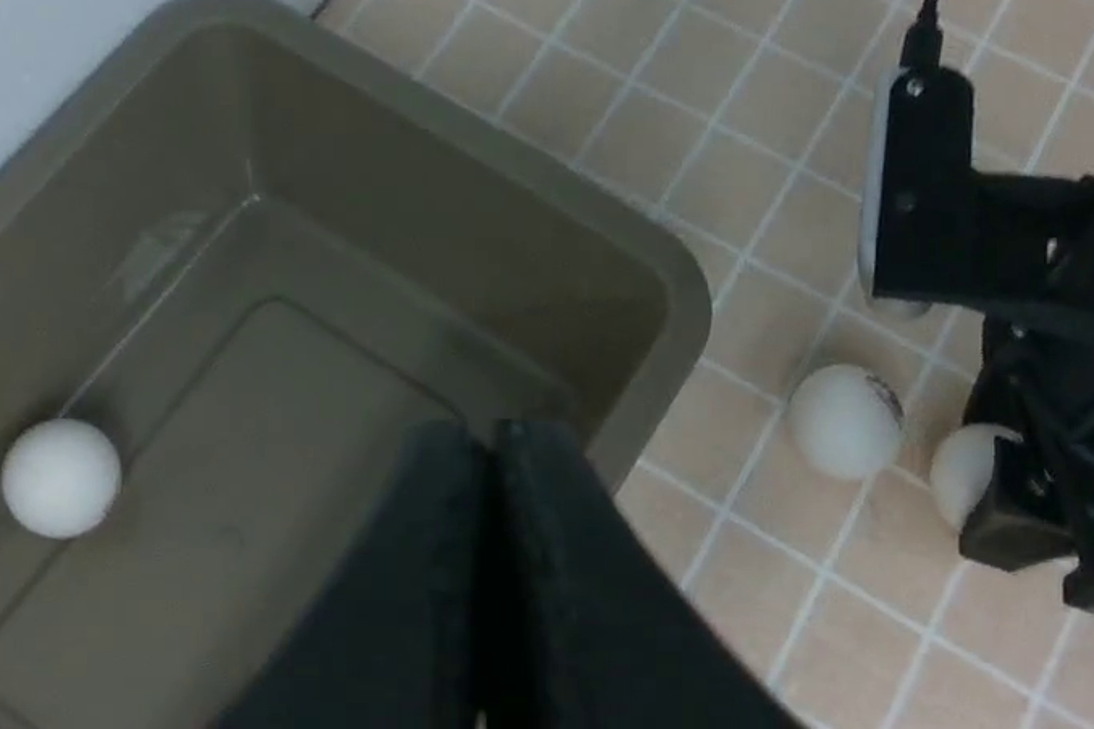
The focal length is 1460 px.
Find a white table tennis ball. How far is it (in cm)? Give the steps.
Position in the image: (57, 464)
Edges: (36, 534), (83, 422)
Size in the image = √((83 - 36)² + (534 - 422)²) = 121 px
Real size ≈ 4.1 cm
Depth = focal length × real size / size in the image = 1460 × 4.1 / 121 = 49.5 cm
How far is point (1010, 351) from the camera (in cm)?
46.6
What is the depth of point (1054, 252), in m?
0.429
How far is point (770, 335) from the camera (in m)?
0.579
